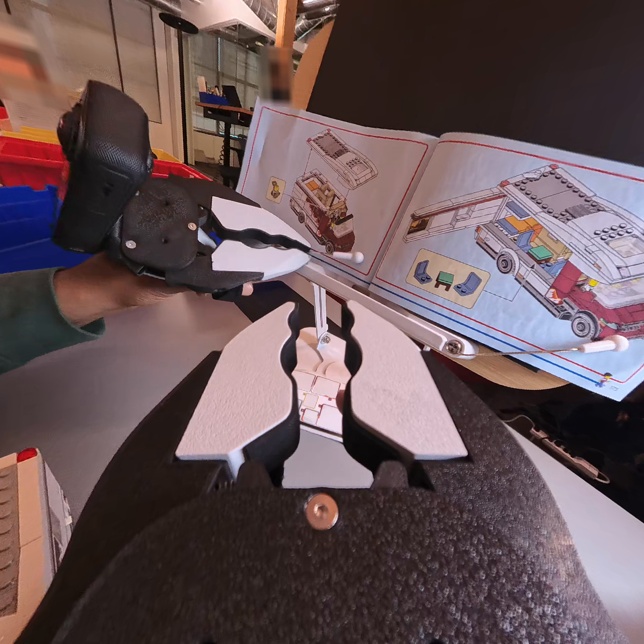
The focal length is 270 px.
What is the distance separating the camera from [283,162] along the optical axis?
0.914 feet

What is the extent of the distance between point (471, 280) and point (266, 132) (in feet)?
0.81

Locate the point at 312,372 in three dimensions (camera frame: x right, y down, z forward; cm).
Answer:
(-1.3, 6.7, 35.9)

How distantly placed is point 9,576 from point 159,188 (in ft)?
0.74

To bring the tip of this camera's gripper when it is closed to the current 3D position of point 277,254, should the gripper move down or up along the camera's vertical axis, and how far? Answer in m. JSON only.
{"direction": "up", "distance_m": 0.050}

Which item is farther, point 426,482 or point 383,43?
point 383,43

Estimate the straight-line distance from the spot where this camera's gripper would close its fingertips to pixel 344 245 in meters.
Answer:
0.13

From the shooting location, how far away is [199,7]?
433.7 cm

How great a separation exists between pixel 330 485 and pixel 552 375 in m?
0.20

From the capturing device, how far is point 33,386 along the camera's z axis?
274mm

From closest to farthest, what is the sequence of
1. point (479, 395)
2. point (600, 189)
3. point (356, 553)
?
point (356, 553), point (600, 189), point (479, 395)

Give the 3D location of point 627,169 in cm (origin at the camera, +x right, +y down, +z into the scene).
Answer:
(17.6, -8.8, 15.6)

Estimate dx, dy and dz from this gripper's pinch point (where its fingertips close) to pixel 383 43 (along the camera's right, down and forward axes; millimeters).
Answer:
(53, -229, 86)

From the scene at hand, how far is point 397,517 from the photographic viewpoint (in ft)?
0.16

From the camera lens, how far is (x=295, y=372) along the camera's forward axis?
1.169 feet

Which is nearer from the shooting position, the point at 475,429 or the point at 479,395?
the point at 475,429

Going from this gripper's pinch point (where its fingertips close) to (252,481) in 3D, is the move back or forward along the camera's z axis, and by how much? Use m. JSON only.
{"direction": "back", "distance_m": 0.087}

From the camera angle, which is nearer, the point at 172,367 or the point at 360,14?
the point at 360,14

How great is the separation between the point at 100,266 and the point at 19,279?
57 mm

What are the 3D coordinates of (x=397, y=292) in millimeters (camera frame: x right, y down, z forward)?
(61, -24, 218)

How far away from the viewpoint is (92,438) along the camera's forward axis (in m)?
0.24

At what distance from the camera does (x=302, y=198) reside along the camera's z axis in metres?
0.27

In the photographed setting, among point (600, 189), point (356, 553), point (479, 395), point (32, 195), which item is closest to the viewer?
point (356, 553)

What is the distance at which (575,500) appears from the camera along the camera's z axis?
294 millimetres

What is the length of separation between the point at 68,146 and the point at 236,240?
4.43 inches

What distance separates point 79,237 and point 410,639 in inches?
8.99

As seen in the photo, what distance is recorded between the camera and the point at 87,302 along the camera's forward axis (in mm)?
222
